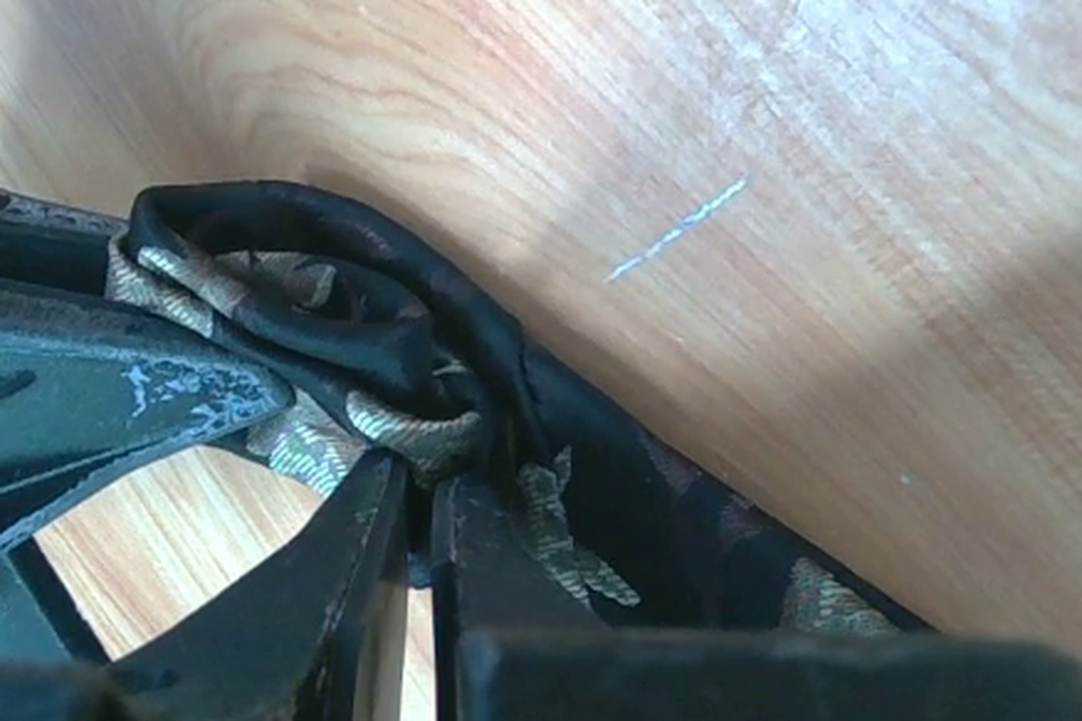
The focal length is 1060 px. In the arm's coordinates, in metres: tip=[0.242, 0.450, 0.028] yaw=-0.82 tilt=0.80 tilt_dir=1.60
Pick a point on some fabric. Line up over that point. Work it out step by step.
Fabric: pixel (277, 267)
Where the gripper would land: (482, 442)
Error right in the image ≈ -0.023 m
Error up in the image ≈ 0.028 m
Image right, in the arm's axes = (cos(yaw), sin(yaw)) = (cos(-0.82), sin(-0.82)) = (0.682, -0.731)
Image up, in the arm's axes = (-sin(yaw), cos(yaw)) = (0.731, 0.682)
Move = error right × image right + error up × image up = -0.023 × (0.682, -0.731) + 0.028 × (0.731, 0.682) = (0.005, 0.036) m
Target = tip + move = (0.242, 0.450) + (0.005, 0.036) = (0.247, 0.486) m
Distance to move = √(0.005² + 0.036²) = 0.036 m
Lined up already (within 0.02 m)? 0.036 ≥ 0.02, so no
